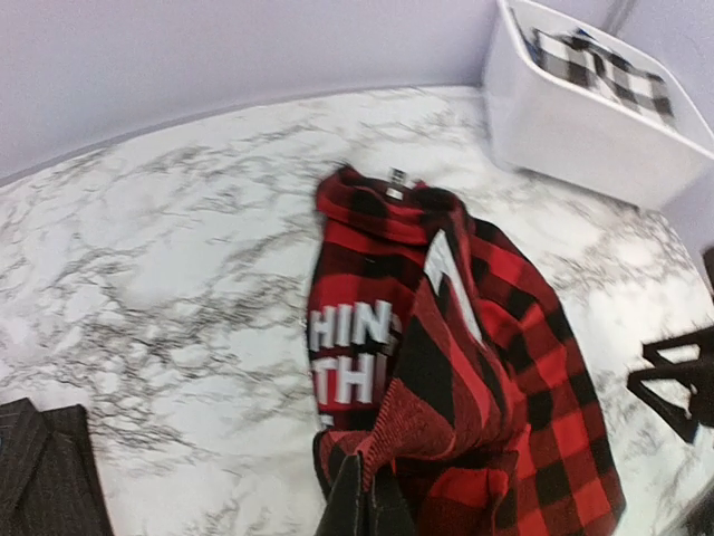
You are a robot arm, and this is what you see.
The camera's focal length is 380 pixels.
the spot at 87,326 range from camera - 12.4in.
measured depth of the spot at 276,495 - 10.8in.
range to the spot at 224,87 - 18.3in.
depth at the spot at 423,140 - 19.0in.
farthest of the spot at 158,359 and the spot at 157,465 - The spot at 158,359.
